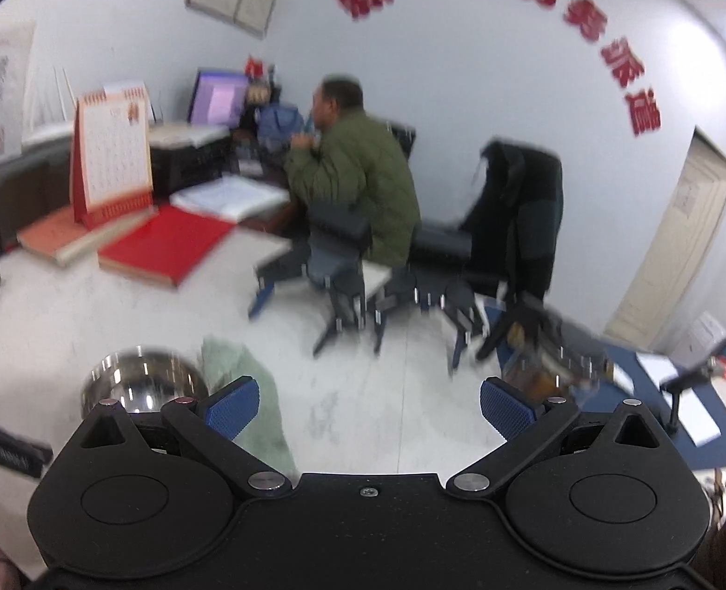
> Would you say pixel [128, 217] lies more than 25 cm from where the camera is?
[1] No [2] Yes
[2]
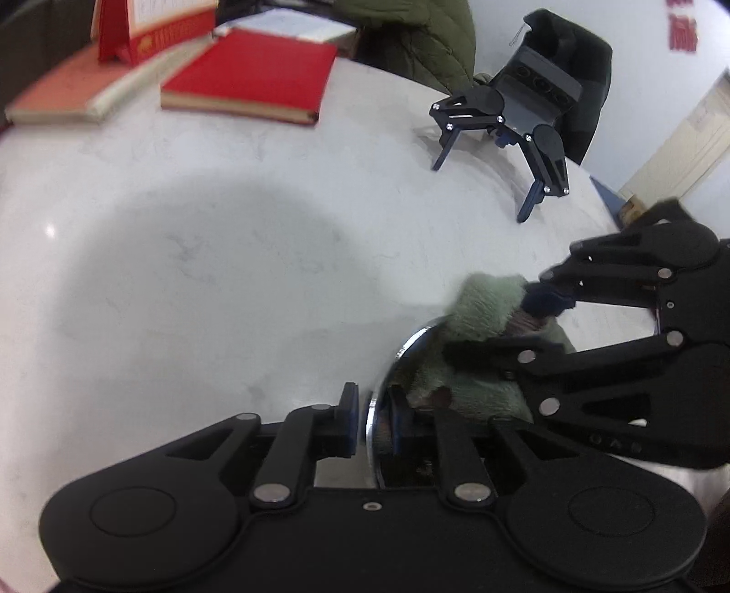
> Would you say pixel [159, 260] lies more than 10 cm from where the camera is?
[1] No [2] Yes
[2]
